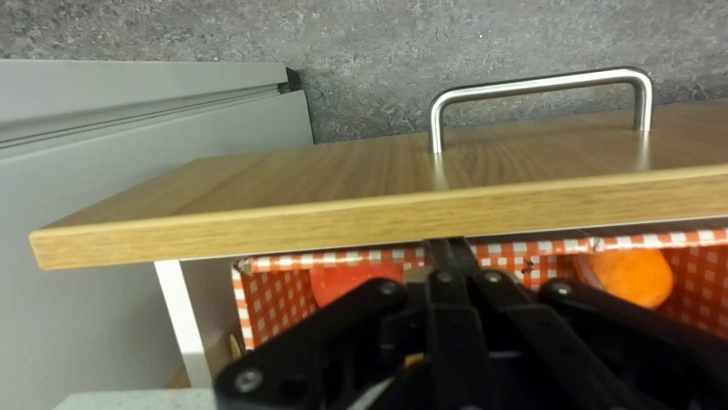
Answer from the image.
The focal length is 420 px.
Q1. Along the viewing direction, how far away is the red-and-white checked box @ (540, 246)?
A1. ~6.8 inches

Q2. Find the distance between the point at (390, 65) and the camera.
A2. ~37.9 inches

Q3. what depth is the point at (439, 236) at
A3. ~6.2 inches

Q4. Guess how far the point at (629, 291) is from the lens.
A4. ~9.3 inches

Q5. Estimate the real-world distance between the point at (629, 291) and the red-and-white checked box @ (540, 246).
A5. ~4.0 inches

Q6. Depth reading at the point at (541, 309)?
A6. ~4.1 inches

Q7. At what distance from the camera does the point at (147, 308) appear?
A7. ~13.7 inches

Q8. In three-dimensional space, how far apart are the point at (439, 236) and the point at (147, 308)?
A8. ~11.6 inches

